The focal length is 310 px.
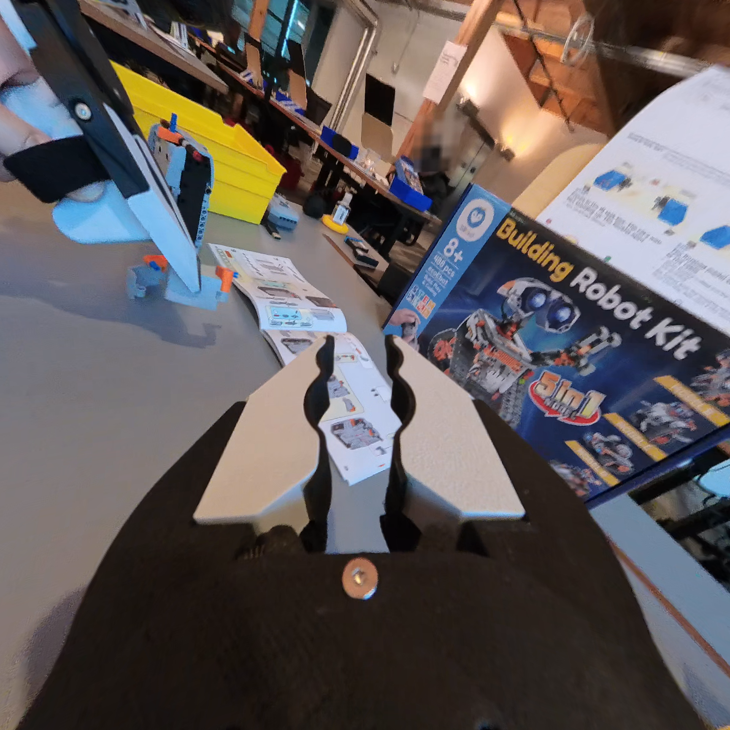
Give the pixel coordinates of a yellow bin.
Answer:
[221, 158]

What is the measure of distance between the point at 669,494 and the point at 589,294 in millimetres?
3465

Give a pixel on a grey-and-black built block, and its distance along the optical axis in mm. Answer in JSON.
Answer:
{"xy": [185, 173], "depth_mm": 311}

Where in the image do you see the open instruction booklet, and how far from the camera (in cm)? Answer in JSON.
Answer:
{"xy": [284, 292], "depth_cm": 38.5}

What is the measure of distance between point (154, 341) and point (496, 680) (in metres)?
0.289

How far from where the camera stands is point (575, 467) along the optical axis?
29.0 cm

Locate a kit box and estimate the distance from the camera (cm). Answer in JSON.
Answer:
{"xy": [553, 335], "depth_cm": 29.8}

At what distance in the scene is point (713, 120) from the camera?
35.6 centimetres

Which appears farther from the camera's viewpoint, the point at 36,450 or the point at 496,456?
the point at 36,450

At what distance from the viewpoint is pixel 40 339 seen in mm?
206

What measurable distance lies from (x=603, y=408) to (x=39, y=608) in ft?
1.245

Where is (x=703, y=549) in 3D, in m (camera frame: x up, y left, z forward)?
(-1.176, -2.156, 1.948)

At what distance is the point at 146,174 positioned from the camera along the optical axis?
17.5cm

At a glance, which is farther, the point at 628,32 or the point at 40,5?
the point at 628,32

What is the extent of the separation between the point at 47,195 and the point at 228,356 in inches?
5.86

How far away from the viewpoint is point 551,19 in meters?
3.986

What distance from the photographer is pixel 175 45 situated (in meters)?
1.457

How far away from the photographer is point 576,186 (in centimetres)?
39.7

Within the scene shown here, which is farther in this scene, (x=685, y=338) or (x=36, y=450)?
(x=685, y=338)

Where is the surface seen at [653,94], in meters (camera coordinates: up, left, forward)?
(4.003, -4.256, 4.526)

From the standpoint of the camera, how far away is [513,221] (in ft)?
1.053
